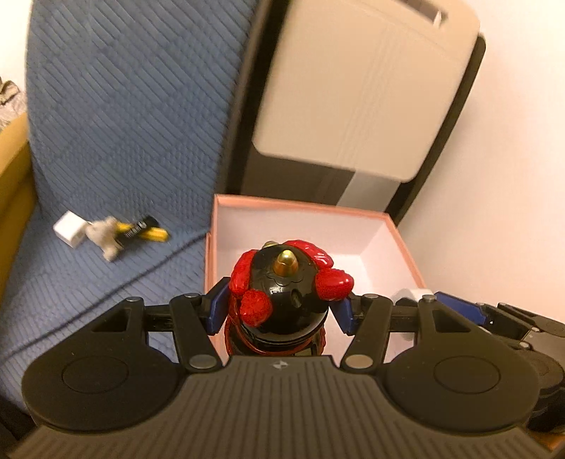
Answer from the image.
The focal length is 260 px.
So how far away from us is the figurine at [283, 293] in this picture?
11.4 cm
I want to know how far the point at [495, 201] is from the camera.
36.9 cm
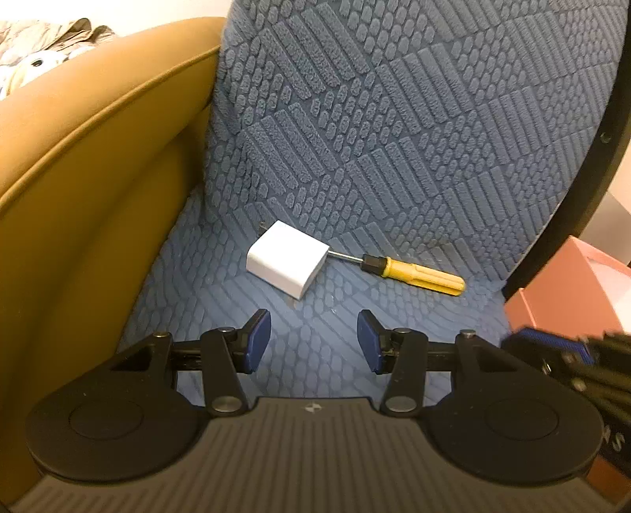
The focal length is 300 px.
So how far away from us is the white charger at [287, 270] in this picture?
23.8 cm
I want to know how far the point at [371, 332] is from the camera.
11.4 cm
